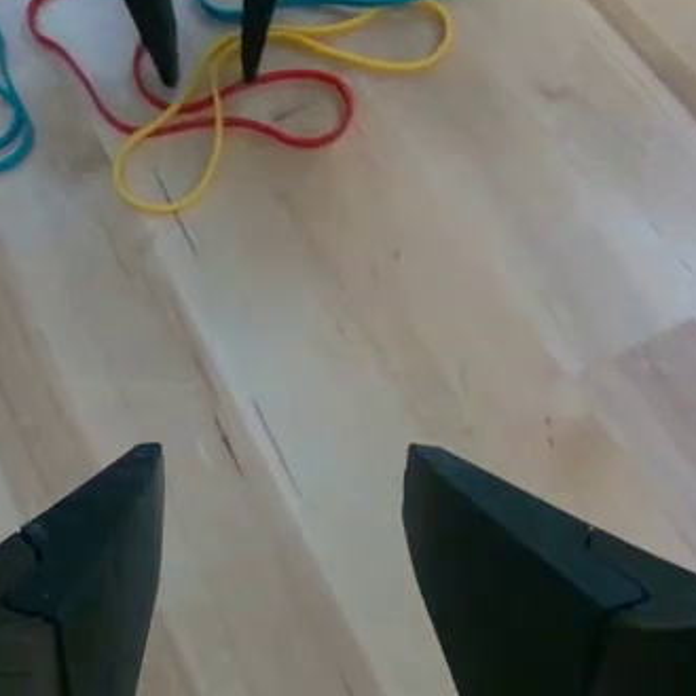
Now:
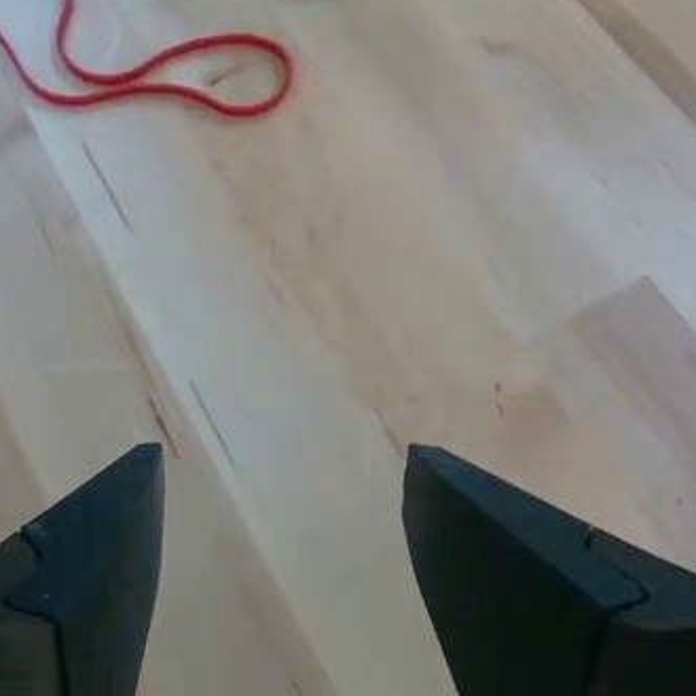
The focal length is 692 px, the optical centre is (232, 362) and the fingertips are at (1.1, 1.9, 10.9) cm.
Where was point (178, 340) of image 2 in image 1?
[243, 363]
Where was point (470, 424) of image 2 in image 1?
[523, 455]
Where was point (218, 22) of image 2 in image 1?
[285, 59]
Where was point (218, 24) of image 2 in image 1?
[285, 61]
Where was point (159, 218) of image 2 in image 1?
[226, 246]
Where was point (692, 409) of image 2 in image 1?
out of view
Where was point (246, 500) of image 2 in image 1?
[305, 515]
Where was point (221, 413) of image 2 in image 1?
[282, 433]
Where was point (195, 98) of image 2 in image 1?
[261, 130]
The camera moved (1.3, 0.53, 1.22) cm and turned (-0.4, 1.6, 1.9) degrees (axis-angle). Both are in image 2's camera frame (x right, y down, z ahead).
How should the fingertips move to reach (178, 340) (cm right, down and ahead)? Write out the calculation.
Match in image 1: (243, 363)
Lens distortion: small
With the camera's turn undone = (243, 363) rotated by (0.4, -1.6, -1.9) degrees = (224, 358)
Shift in x = 224 − 178 = 46 px
Pixels from centre = 224 − 232 = -8 px
Depth = (focal length × move right − pixels from centre × move ahead) / shift = (692 × 1.3 − (-8) × 1.22) / 46 = (899.6 − (-9.76)) / 46 = 909.36 / 46 = 19.8 cm
Right of the camera = (x − centre x) × depth / focal length = (178 − 232) × 19.8 / 692 = -1.5 cm
Down from the camera = (y − centre y) × depth / focal length = (340 − 362) × 19.8 / 692 = -0.6 cm
Offset = (right, down, depth) − fingertips = (-1.5, -0.6, 19.8) − (1.1, 1.9, 10.9) = (-2.6, -2.5, 8.9) cm
If I closed now, would that point be between the fingertips? no
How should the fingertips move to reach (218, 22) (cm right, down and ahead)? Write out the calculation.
Match in image 1: (285, 59)
Lens distortion: small
With the camera's turn undone = (285, 59) rotated by (0.4, -1.6, -1.9) degrees = (256, 52)
Shift in x = 256 − 218 = 38 px
Pixels from centre = 256 − 232 = 24 px
Depth = (focal length × move right − pixels from centre × move ahead) / shift = (692 × 1.3 − 24 × 1.22) / 38 = (899.6 − 29.28) / 38 = 870.32 / 38 = 22.9 cm
Right of the camera = (x − centre x) × depth / focal length = (218 − 232) × 22.9 / 692 = -0.5 cm
Down from the camera = (y − centre y) × depth / focal length = (22 − 362) × 22.9 / 692 = -11.3 cm
Offset = (right, down, depth) − fingertips = (-0.5, -11.3, 22.9) − (1.1, 1.9, 10.9) = (-1.6, -13.2, 12.0) cm
If I closed now, would that point be between the fingertips? no
